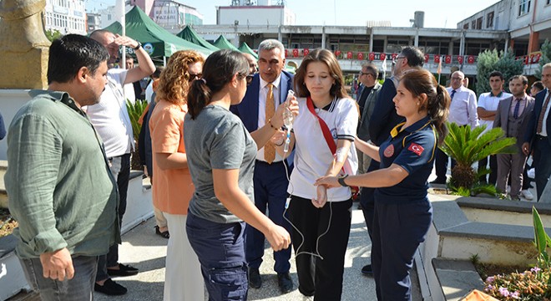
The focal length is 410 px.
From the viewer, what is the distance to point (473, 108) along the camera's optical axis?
7168 millimetres

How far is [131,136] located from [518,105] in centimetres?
581

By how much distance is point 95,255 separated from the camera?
1.95 meters

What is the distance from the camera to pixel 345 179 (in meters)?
2.48

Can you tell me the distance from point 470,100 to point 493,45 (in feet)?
132

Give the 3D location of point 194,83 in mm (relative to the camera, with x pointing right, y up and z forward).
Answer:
(-413, 345, 2115)

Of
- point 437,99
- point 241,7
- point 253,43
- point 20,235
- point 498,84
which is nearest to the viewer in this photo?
point 20,235

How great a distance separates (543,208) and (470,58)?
39.3 m

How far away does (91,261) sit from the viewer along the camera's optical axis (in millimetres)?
1959

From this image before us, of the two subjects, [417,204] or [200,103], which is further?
[417,204]

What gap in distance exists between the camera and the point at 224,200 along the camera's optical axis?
6.31 feet

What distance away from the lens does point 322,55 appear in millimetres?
2713

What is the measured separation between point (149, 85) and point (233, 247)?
629 cm

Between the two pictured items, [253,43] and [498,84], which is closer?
[498,84]

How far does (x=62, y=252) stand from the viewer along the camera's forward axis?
1700 millimetres

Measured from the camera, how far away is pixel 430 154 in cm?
239

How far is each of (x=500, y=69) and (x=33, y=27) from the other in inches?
1105

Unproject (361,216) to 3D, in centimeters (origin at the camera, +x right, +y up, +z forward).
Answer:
(114, -89, 550)

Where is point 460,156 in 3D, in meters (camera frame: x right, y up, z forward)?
(2.51, -0.09, 5.60)

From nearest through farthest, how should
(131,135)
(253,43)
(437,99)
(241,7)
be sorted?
(437,99)
(131,135)
(253,43)
(241,7)

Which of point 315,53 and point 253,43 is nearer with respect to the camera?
point 315,53

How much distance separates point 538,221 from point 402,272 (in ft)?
2.96

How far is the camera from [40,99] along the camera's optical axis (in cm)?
170
